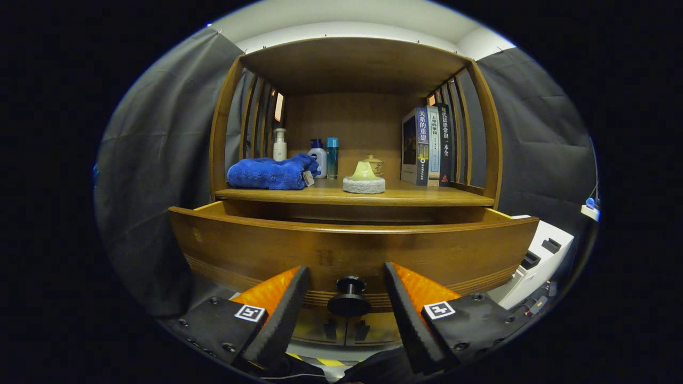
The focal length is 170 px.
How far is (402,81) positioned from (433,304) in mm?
600

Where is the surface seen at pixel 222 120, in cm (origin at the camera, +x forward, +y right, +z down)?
(22.9, -23.5, -16.0)

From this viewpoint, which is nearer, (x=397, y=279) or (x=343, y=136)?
(x=397, y=279)

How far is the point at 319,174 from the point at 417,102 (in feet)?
1.579

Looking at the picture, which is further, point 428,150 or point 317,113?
point 317,113

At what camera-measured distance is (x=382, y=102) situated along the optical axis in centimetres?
52.8

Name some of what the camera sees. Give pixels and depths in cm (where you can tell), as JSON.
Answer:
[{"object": "slim teal bottle", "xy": [331, 157], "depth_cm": 52.1}, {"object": "tall white pump bottle", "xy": [280, 144], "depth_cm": 48.6}, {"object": "brown wooden cabinet", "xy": [223, 133], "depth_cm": 24.7}, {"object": "small tan ceramic pot", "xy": [373, 164]}]

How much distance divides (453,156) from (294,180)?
41.9cm

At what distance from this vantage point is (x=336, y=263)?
0.143 meters

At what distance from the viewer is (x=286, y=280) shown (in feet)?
0.370

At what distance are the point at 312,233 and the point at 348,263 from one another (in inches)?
1.78

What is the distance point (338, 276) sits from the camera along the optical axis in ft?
0.476

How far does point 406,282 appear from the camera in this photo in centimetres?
10.4

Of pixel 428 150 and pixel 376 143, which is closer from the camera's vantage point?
pixel 428 150

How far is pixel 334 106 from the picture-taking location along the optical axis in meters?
0.541

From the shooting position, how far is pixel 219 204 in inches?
9.05

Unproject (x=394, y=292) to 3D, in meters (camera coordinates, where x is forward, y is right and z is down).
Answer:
(0.099, 0.034, 0.079)

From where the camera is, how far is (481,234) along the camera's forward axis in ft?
0.427
